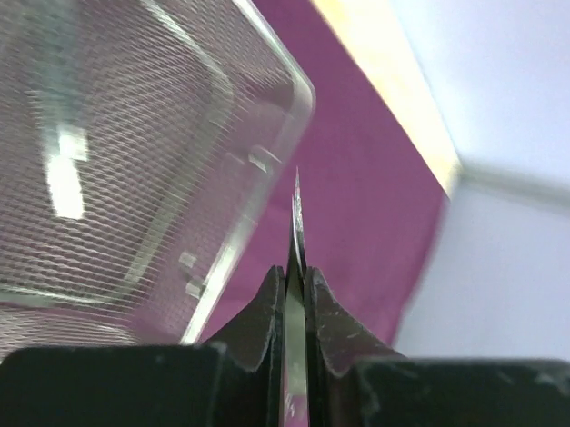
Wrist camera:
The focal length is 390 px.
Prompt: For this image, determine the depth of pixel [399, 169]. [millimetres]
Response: 678 millimetres

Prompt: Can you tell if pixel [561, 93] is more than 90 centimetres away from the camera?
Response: no

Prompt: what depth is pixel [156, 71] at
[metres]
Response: 0.288 metres

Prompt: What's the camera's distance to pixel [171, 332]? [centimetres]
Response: 38.6 centimetres

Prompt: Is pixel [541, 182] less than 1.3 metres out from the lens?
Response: yes

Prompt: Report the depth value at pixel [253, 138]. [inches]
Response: 15.2 inches

